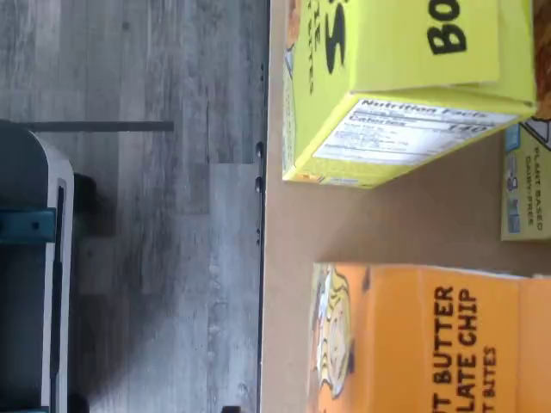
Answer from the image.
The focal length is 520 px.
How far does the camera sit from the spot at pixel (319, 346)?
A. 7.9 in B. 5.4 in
A.
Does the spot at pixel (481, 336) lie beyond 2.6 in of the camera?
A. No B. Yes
B.
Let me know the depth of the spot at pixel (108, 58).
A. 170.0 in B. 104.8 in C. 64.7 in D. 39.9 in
D.
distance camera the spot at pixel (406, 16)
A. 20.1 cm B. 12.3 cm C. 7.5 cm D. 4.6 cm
B.
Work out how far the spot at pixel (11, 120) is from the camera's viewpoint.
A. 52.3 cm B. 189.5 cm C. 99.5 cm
C.
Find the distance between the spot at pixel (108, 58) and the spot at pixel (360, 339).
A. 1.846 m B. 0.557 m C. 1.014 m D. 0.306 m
C.
